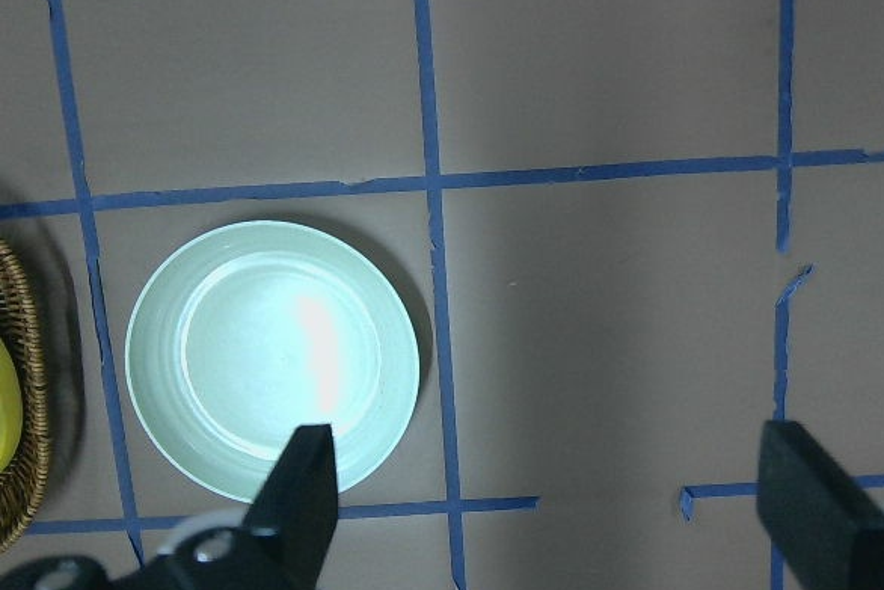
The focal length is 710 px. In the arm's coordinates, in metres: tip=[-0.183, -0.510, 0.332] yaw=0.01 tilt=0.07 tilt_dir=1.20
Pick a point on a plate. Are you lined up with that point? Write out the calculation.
Plate: pixel (266, 329)
Spot straight below the gripper: (509, 259)
Error right in the picture ≈ -0.170 m
Error up in the picture ≈ -0.047 m
Picture right, in the arm's axes = (cos(yaw), sin(yaw)) = (cos(0.01), sin(0.01)) = (1.000, 0.010)
Picture up, in the arm's axes = (-sin(yaw), cos(yaw)) = (-0.010, 1.000)
Move = error right × picture right + error up × picture up = -0.170 × (1.000, 0.010) + (-0.047) × (-0.010, 1.000) = (-0.170, -0.049) m
Goal = tip + move = (-0.183, -0.510) + (-0.170, -0.049) = (-0.353, -0.559) m
Distance to move = √((-0.170)² + (-0.049)²) = 0.177 m
Lined up (within 0.02 m)? 0.177 ≥ 0.02, so no
